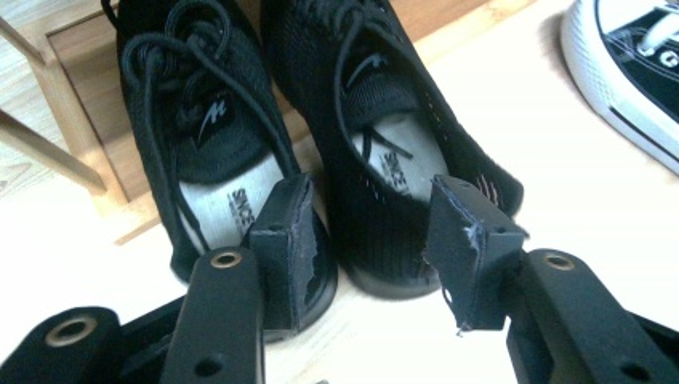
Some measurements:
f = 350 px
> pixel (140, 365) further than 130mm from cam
nope
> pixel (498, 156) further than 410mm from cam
nope
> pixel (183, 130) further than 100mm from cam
yep
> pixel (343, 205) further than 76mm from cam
yep
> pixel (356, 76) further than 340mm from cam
nope
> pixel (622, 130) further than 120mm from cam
yep
